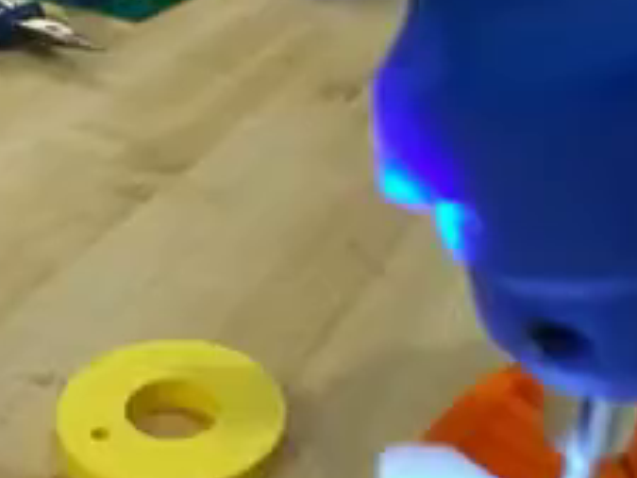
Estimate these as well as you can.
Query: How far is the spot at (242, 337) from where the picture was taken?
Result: roughly 46.9 cm
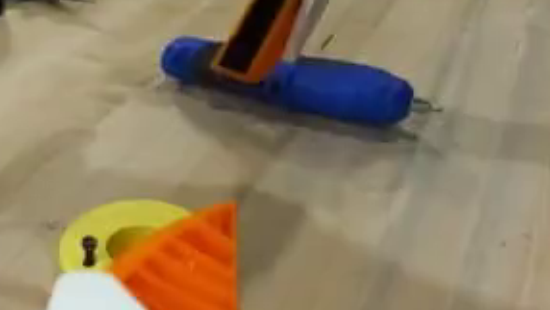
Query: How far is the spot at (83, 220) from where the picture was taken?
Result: roughly 41.4 cm
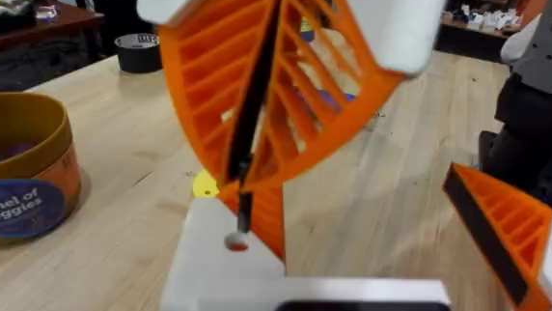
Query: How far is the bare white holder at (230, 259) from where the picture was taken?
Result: roughly 11.7 cm
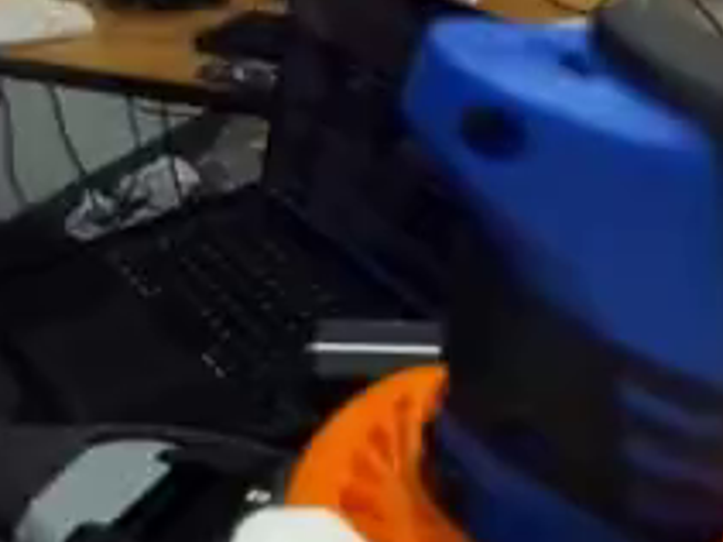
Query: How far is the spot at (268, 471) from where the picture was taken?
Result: roughly 43.3 cm
